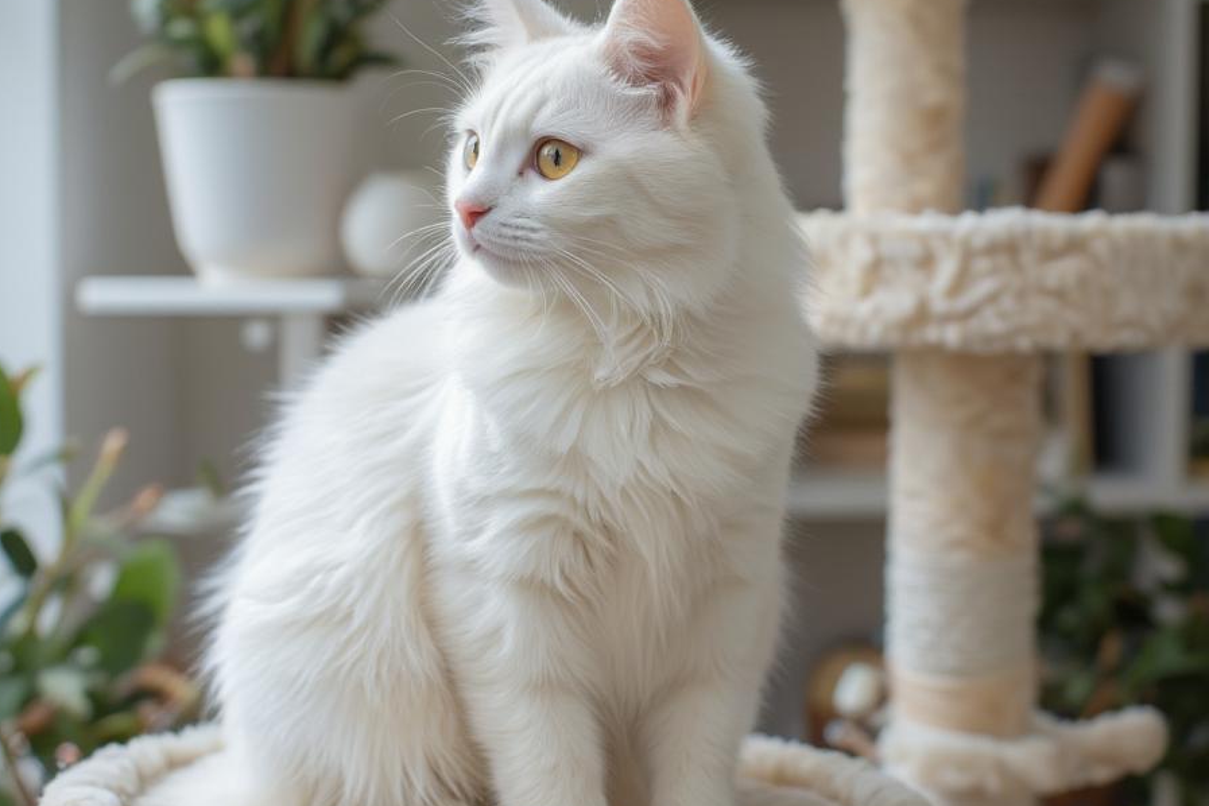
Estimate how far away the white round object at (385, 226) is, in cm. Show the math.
Opposite edges: (391, 172), (391, 280)
Actual size ≈ 11.6 cm
Size in pixels = 280 - 172 = 108 px
Focal length ≈ 1620 px
Depth = focal length * actual size / size in pixels = 1620 * 11.6 / 108 = 174.0 cm
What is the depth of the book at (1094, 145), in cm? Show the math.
Opposite edges: (1127, 63), (1053, 212)
Actual size ≈ 21.9 cm
Size in pixels = sqrt((1127 - 1053)^2 + (212 - 63)^2) = 166 px
Depth = focal length * actual size / size in pixels = 1620 * 21.9 / 166 = 213.7 cm
